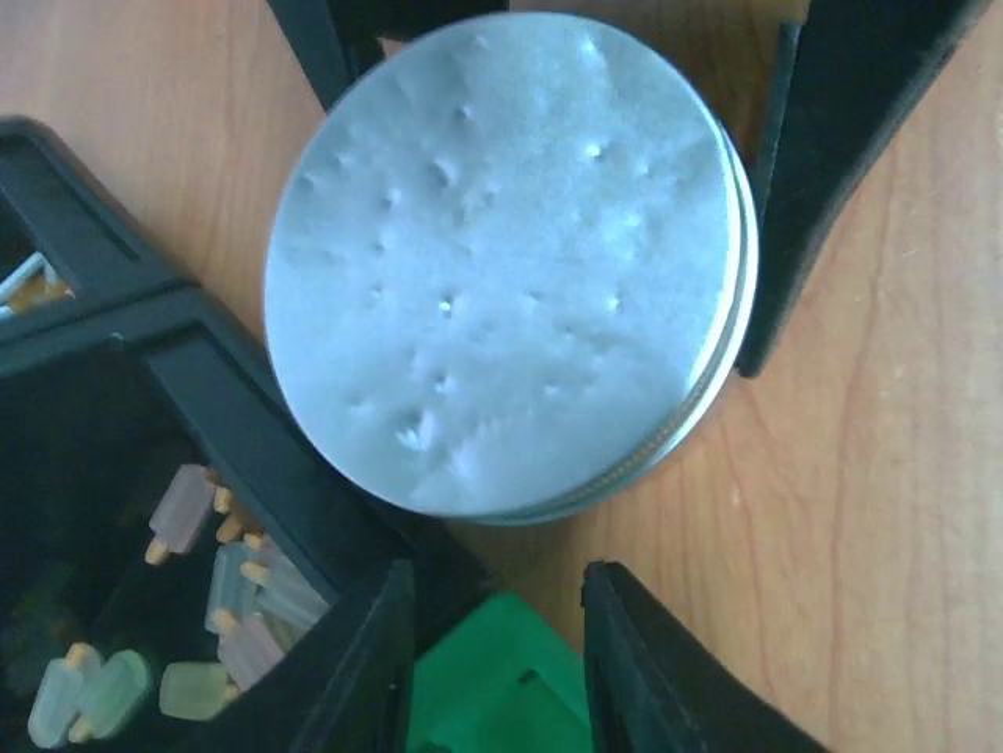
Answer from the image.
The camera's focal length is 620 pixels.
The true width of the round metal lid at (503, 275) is eighty-one millimetres.
